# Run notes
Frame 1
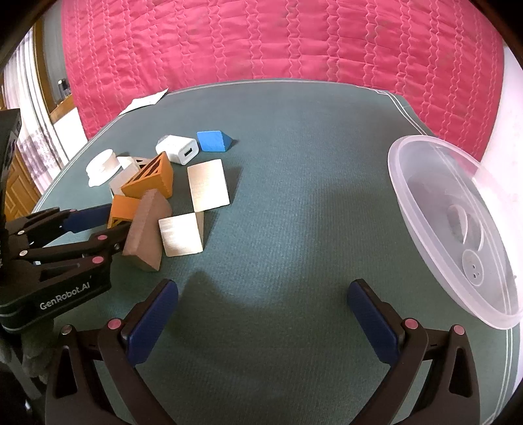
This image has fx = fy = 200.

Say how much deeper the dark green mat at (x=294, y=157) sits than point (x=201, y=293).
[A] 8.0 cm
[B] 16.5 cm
A
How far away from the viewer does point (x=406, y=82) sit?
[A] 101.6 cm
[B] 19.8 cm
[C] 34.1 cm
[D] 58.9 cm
C
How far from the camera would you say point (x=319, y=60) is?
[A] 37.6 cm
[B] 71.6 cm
A
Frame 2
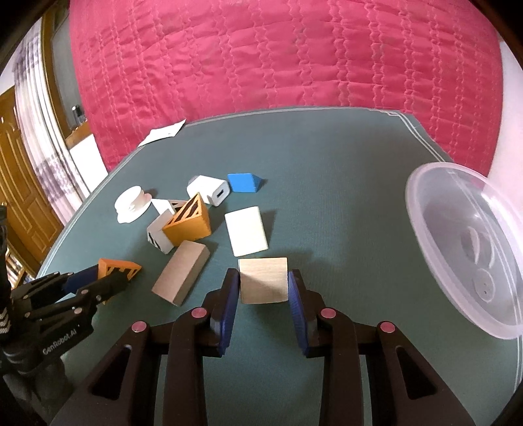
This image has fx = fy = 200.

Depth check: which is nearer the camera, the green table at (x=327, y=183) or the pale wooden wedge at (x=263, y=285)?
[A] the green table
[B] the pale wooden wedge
B
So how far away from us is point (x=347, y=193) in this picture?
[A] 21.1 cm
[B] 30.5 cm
A
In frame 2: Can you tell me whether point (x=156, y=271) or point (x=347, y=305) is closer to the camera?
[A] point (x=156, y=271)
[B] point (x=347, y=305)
B
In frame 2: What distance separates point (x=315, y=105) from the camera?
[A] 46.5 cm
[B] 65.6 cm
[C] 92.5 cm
A
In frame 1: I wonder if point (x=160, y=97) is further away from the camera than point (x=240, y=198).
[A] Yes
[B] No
A
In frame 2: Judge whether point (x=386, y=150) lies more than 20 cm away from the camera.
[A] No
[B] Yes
B
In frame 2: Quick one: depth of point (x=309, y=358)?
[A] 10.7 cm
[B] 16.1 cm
A
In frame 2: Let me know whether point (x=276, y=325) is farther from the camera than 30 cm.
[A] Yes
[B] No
B
